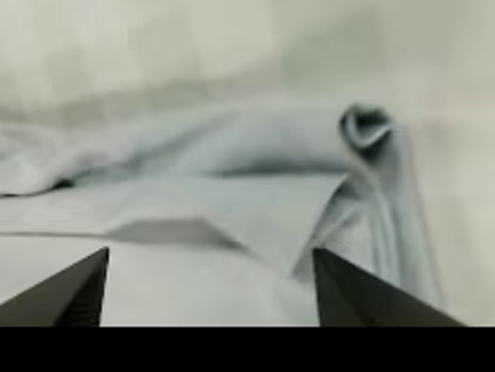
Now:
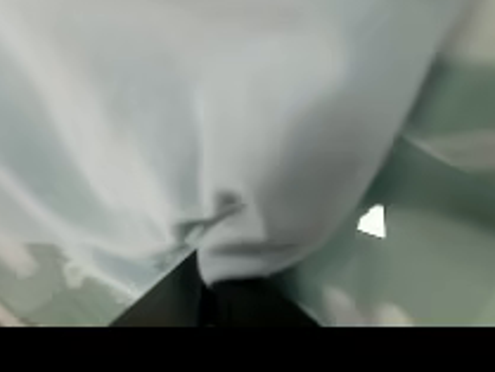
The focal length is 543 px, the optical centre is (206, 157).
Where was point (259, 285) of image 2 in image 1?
on the gripper
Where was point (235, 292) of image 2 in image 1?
on the gripper
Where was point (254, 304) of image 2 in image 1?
on the gripper
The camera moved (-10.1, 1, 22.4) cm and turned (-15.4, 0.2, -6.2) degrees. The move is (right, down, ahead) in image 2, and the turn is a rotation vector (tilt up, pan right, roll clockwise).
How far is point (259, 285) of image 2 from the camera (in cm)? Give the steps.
In image 1: it moves with the camera, so can't triangulate
Depth ≈ 15.8 cm
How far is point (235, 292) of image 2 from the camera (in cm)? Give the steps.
In image 1: it moves with the camera, so can't triangulate
Depth ≈ 15.4 cm
